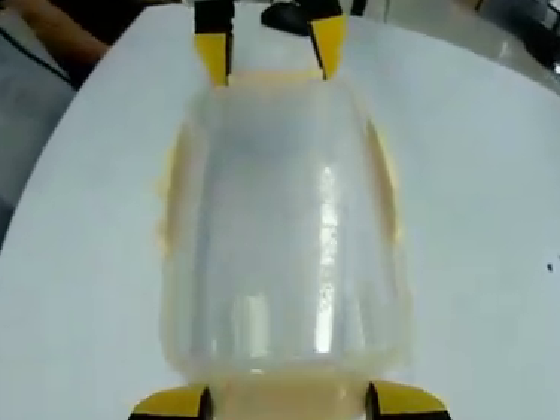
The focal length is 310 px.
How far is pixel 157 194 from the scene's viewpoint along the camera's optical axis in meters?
0.262

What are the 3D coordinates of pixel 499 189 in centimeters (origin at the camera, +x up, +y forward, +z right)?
(3.0, 31.6, 26.5)

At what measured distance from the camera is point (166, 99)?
0.331 metres

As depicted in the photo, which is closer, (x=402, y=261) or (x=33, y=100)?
(x=402, y=261)

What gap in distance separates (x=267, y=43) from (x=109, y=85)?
0.740 feet

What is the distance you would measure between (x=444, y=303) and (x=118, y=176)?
0.315 meters

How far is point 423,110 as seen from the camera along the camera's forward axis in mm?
371

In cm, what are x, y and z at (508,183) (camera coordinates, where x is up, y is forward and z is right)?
(3.9, 32.4, 28.9)

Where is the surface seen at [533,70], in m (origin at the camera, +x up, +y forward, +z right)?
(1.769, 2.600, 3.013)

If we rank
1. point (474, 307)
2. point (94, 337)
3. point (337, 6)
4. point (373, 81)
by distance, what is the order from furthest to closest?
1. point (373, 81)
2. point (474, 307)
3. point (94, 337)
4. point (337, 6)

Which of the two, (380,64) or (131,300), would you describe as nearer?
(131,300)

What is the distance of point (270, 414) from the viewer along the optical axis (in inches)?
4.12

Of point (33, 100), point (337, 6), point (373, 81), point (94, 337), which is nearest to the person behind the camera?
point (337, 6)

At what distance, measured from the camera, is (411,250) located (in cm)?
25.8

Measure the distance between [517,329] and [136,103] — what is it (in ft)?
1.545

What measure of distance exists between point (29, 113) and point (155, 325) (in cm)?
30.8

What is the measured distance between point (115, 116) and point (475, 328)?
0.422 metres

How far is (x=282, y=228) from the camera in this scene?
0.198 metres

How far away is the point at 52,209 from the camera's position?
0.244m

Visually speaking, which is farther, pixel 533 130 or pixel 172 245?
pixel 533 130

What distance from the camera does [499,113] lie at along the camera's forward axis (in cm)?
41.3

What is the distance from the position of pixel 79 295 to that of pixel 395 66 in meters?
0.490

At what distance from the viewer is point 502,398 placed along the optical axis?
18.9cm
